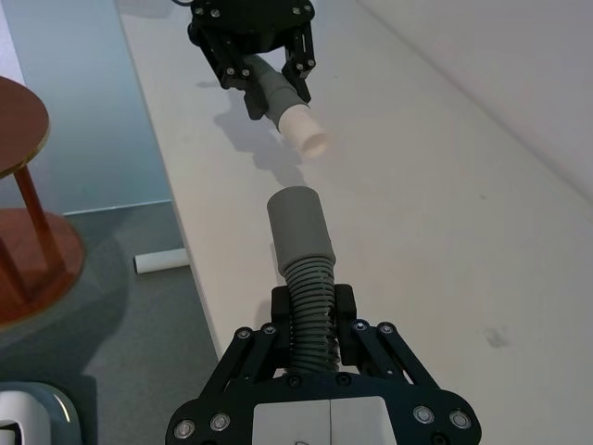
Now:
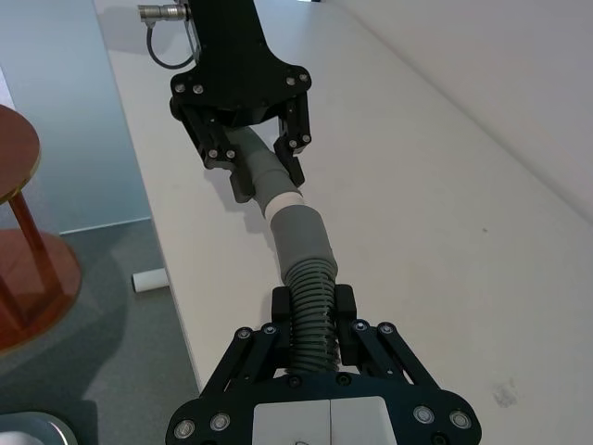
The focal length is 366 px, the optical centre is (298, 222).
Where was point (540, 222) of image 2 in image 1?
[535, 192]
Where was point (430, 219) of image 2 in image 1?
[428, 185]
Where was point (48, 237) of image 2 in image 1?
[52, 217]
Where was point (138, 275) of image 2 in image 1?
[140, 257]
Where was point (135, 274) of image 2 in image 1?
[137, 256]
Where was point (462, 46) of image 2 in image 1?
[464, 30]
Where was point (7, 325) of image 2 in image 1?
[11, 300]
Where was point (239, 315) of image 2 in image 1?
[244, 261]
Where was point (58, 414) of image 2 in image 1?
[59, 386]
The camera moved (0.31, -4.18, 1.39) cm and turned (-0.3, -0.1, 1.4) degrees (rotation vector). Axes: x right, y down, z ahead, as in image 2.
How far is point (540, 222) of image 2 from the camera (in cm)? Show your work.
Match in image 1: (535, 192)
Lens distortion: small
Without the rotation = (535, 192) rotated by (0.3, 0.1, -1.4) degrees = (535, 184)
Parallax in y = 184 - 222 = -38 px
Pixels from centre = 184 - 222 = -38 px
Depth = (focal length * move down - pixels from centre * move ahead) / parallax = (366 * (-4.18) - (-38) * 1.39) / (-38) = (-1529.88 - (-52.82)) / (-38) = -1477.06 / (-38) = 38.9 cm
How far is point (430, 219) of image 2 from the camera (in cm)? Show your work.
Match in image 1: (428, 185)
Lens distortion: small
Without the rotation = (428, 185) rotated by (0.3, 0.1, -1.4) degrees = (428, 180)
Parallax in y = 180 - 219 = -39 px
Pixels from centre = 180 - 222 = -42 px
Depth = (focal length * move down - pixels from centre * move ahead) / parallax = (366 * (-4.18) - (-42) * 1.39) / (-39) = (-1529.88 - (-58.38)) / (-39) = -1471.5 / (-39) = 37.7 cm
